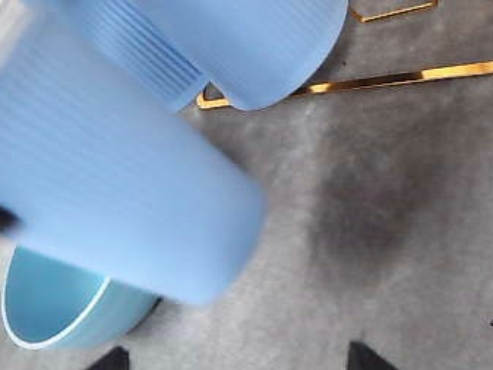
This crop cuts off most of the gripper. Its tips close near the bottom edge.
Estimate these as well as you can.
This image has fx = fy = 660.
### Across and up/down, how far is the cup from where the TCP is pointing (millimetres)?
42 mm to the left, 9 mm up

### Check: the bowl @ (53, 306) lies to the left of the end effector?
Yep

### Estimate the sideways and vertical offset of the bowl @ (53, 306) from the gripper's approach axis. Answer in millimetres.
114 mm to the left, 135 mm down

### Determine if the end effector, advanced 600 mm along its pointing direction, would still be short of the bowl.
Nope

